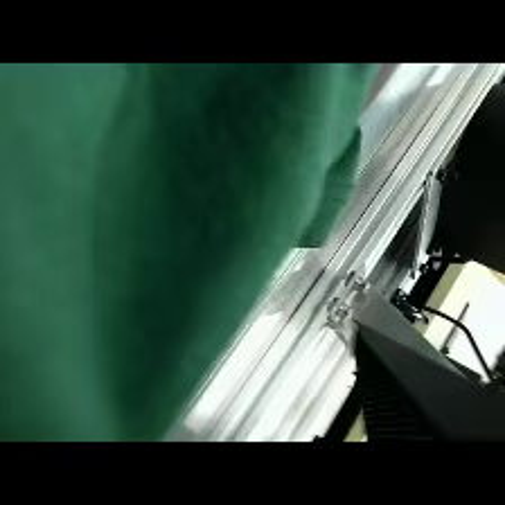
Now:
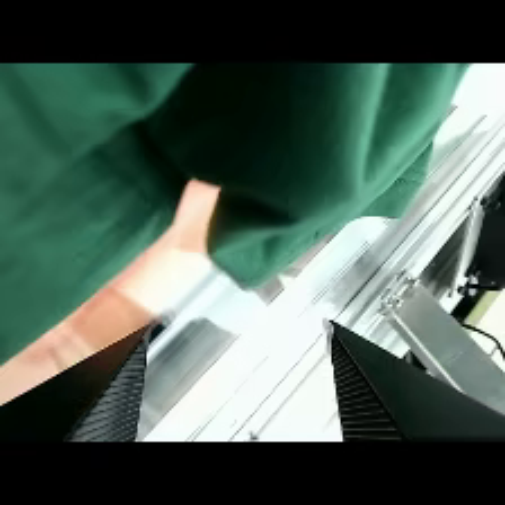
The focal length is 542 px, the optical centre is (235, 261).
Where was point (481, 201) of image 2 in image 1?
[436, 175]
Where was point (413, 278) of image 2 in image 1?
[364, 281]
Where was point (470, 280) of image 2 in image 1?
[432, 256]
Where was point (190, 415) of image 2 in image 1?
out of view
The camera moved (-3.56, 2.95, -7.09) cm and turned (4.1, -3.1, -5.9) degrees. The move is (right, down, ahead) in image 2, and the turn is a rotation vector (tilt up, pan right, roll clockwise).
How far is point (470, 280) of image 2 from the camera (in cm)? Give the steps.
Match in image 1: (432, 256)
Lens distortion: small
Corrected for the turn = (432, 256) rotated by (-4.1, 3.1, 5.9) degrees = (464, 317)
Shift in y = 317 - 280 = 37 px
Pixels from centre = 317 - 261 = 56 px
Depth = (focal length * move down - pixels from centre * move ahead) / shift = (542 * 2.95 - 56 * (-7.09)) / 37 = (1598.9 - (-397.04)) / 37 = 1995.94 / 37 = 53.9 cm
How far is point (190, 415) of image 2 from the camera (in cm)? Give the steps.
Match in image 1: out of view, so can't triangulate
Estimated depth: about 27.6 cm
